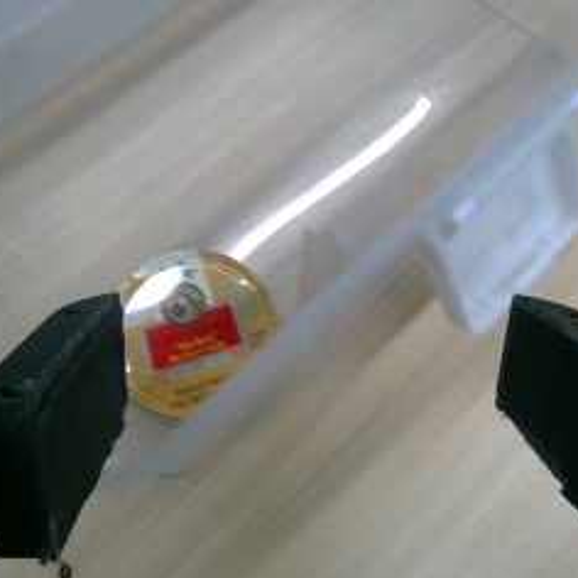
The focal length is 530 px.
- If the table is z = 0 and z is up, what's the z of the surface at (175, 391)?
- 0.026 m.
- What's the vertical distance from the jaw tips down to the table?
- 0.123 m.
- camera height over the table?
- 0.233 m.
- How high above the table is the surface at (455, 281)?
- 0.072 m.
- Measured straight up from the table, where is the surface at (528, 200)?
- 0.067 m.
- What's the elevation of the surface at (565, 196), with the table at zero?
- 0.060 m.
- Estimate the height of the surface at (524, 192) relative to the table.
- 0.070 m.
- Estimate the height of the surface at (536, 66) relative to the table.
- 0.000 m.
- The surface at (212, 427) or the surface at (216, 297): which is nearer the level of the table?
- The surface at (212, 427).
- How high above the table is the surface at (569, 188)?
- 0.063 m.
